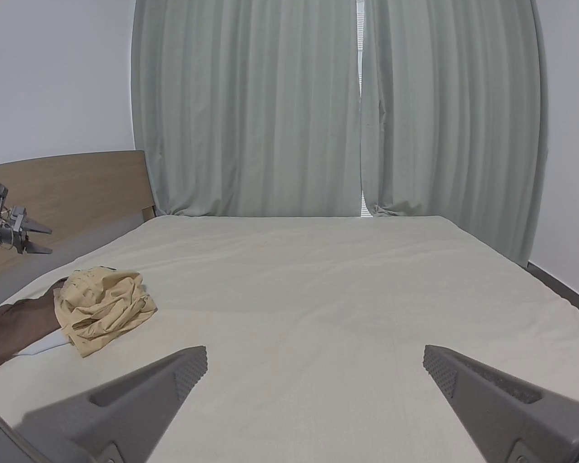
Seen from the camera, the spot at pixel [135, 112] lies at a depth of 4.5 feet.
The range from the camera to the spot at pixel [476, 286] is 1.9 feet.
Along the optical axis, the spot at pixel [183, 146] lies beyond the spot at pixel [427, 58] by 1.4 feet.
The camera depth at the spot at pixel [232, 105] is 4.4 feet.
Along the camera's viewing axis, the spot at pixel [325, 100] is 4.1 feet out.
